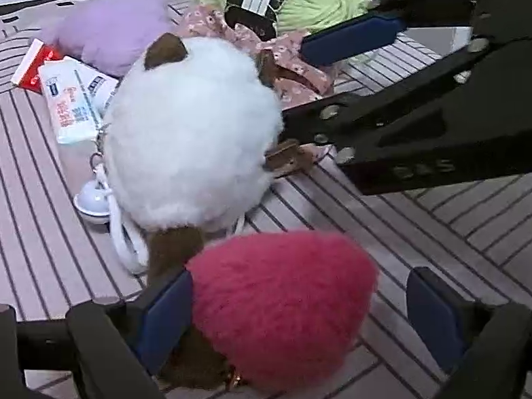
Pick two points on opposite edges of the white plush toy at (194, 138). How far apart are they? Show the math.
Real span ≈ 7.5 cm
Edge pixels: (108, 184), (277, 96)
Span in the image = √((277 − 108)² + (184 − 96)²) = 191 px
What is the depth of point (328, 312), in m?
0.14
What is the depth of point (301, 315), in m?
0.14
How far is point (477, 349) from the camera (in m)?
0.08
